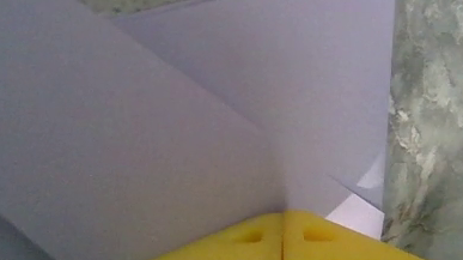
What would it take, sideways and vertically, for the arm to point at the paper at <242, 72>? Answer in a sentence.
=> The offset is 0.6 cm to the left and 3.8 cm up.
